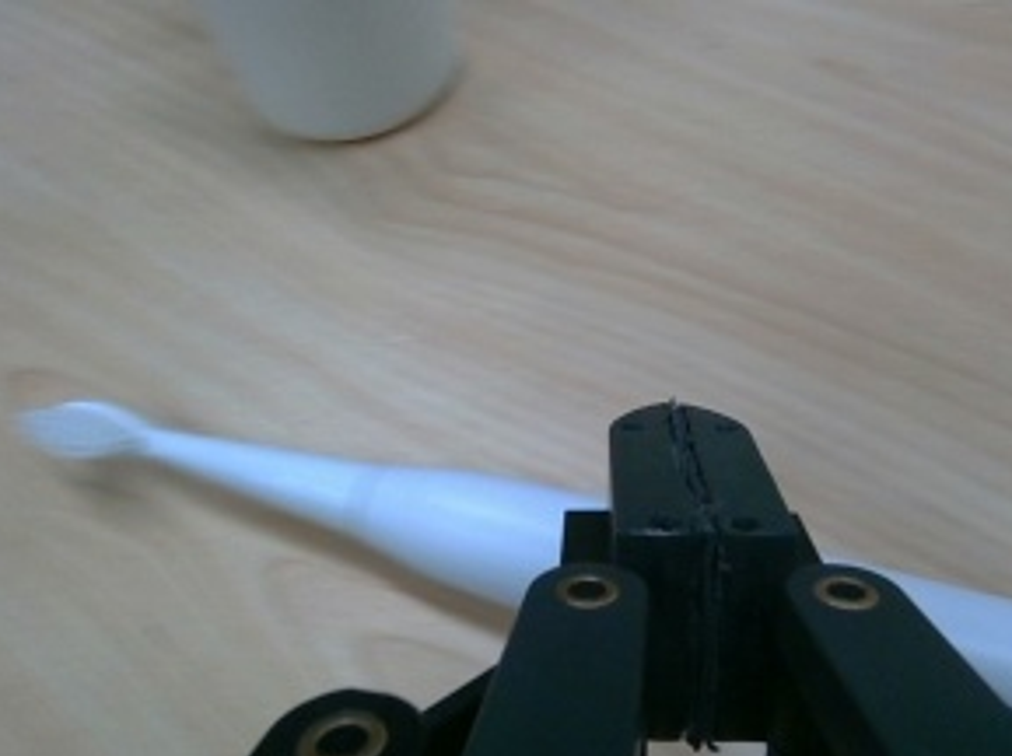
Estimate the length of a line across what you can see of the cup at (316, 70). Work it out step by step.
Physical size ≈ 6.4 cm
Opposite edges: (236, 70), (453, 70)
Size in the image = 453 − 236 = 217 px
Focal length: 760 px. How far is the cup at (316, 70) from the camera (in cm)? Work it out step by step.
Distance = focal length × physical size ÷ size in the image = 760 × 6.4 ÷ 217 = 22.4 cm
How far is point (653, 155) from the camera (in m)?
0.23
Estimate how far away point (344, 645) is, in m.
0.15
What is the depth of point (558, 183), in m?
0.22
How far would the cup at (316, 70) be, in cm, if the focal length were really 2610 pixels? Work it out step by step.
Distance = focal length × physical size ÷ size in the image = 2610 × 6.4 ÷ 217 = 77.0 cm
